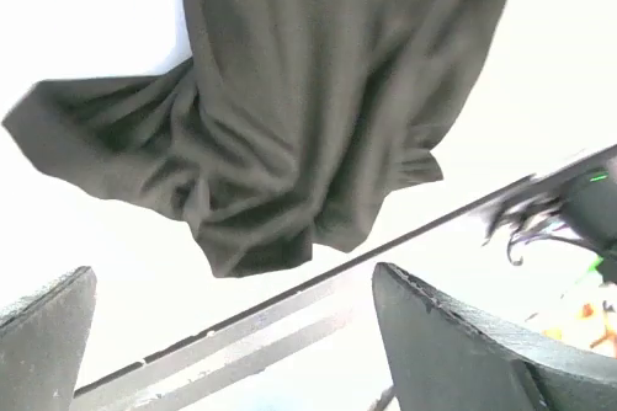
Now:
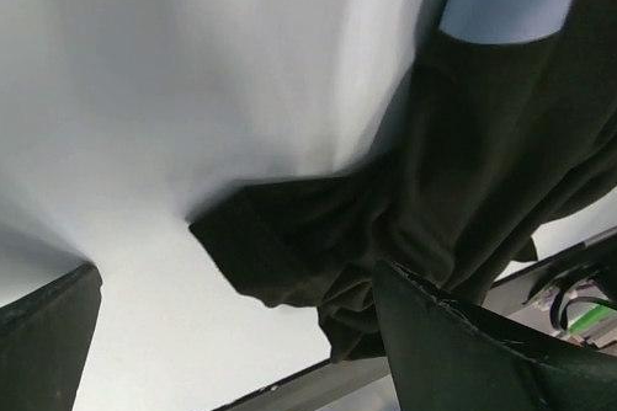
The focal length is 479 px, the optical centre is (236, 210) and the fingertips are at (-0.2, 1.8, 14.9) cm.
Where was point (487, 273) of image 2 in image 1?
[352, 173]
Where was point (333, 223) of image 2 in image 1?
[145, 118]
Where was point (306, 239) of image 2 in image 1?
[121, 135]
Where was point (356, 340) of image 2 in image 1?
[236, 254]
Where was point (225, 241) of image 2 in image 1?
[33, 133]
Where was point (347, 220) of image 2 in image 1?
[159, 116]
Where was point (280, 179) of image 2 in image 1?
[79, 76]
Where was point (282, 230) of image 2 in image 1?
[93, 125]
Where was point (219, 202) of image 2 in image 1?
[23, 98]
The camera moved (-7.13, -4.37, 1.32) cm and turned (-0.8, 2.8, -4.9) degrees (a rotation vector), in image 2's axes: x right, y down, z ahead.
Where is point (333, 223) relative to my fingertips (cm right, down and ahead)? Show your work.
Match in image 1: (145, 118)
Lens distortion: small
Without the rotation = (145, 118) rotated by (0.8, -2.8, 4.9) degrees = (129, 102)
Parallax in x = 129 − 333 = -204 px
Pixels from centre = 129 − 236 = -107 px
Depth = (focal length × move right − pixels from centre × move ahead) ÷ parallax = (479 × (-7.13) − (-107) × 1.32) ÷ (-204) = (-3415.27 − (-141.24)) ÷ (-204) = -3274.03 ÷ (-204) = 16.0 cm
Right of the camera = (x − centre x) × depth ÷ focal length = (333 − 236) × 16.0 ÷ 479 = 3.2 cm
Down from the camera = (y − centre y) × depth ÷ focal length = (223 − 210) × 16.0 ÷ 479 = 0.4 cm
Offset = (right, down, depth) − fingertips = (3.2, 0.4, 16.0) − (-0.2, 1.8, 14.9) = (3.4, -1.4, 1.1) cm
Would closing now pinch that exact spot? no
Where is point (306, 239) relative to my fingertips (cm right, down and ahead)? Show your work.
Match in image 1: (121, 135)
Lens distortion: small
Without the rotation = (121, 135) rotated by (0.8, -2.8, 4.9) degrees = (103, 116)
Parallax in x = 103 − 306 = -203 px
Pixels from centre = 103 − 236 = -133 px
Depth = (focal length × move right − pixels from centre × move ahead) ÷ parallax = (479 × (-7.13) − (-133) × 1.32) ÷ (-203) = (-3415.27 − (-175.56)) ÷ (-203) = -3239.71 ÷ (-203) = 16.0 cm
Right of the camera = (x − centre x) × depth ÷ focal length = (306 − 236) × 16.0 ÷ 479 = 2.3 cm
Down from the camera = (y − centre y) × depth ÷ focal length = (239 − 210) × 16.0 ÷ 479 = 1.0 cm
Offset = (right, down, depth) − fingertips = (2.3, 1.0, 16.0) − (-0.2, 1.8, 14.9) = (2.5, -0.8, 1.1) cm
Would closing now pinch that exact spot? maybe
